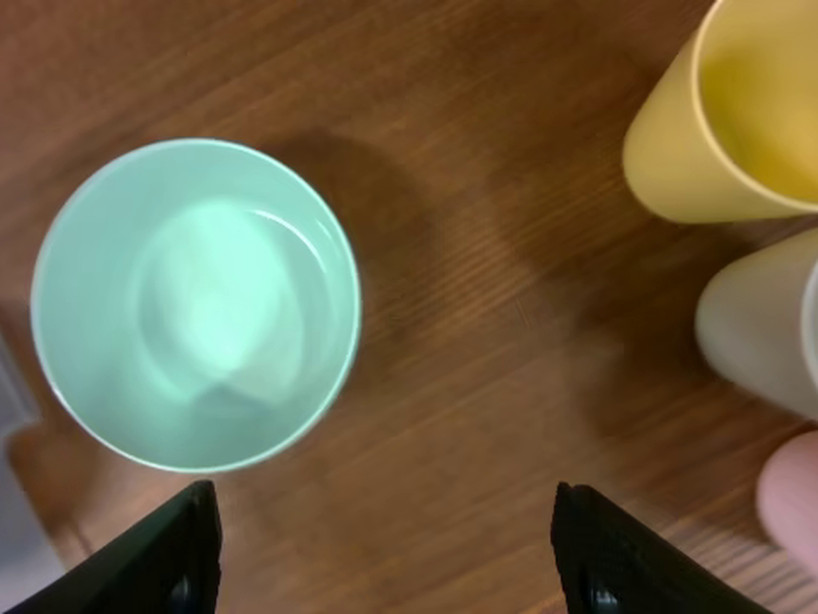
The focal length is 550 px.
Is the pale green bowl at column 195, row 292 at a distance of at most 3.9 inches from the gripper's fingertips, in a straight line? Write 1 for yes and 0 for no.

0

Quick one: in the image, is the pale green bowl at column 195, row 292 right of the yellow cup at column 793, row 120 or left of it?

Left.

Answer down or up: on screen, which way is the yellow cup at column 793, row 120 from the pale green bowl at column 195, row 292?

Up.

